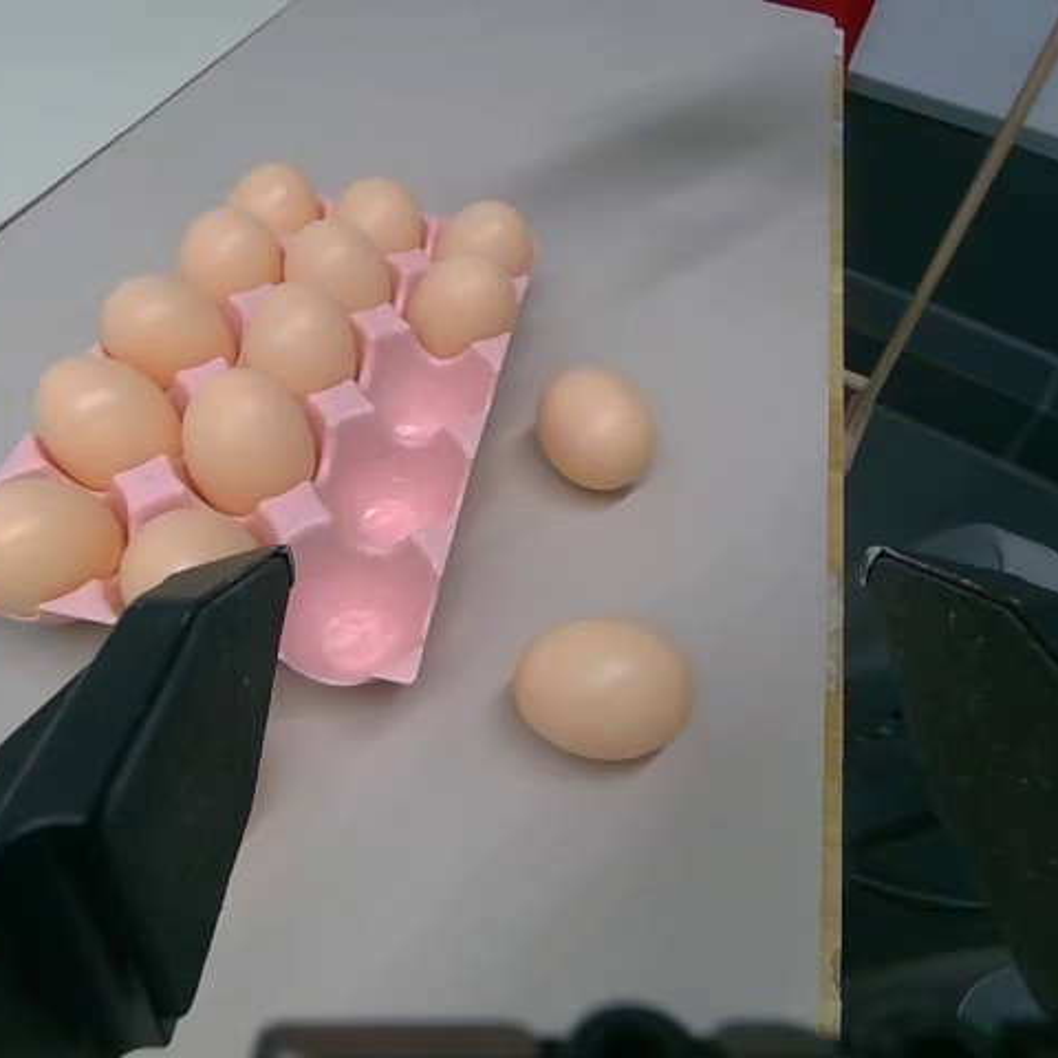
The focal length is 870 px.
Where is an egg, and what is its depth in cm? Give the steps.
Position in the image: (602, 688)
Edge pixels: (514, 689), (693, 689)
Size in the image = 693 - 514 = 179 px
Real size ≈ 4.7 cm
Depth = focal length * real size / size in the image = 870 * 4.7 / 179 = 22.8 cm
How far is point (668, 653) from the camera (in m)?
0.23
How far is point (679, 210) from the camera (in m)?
0.44
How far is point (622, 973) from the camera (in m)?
0.20
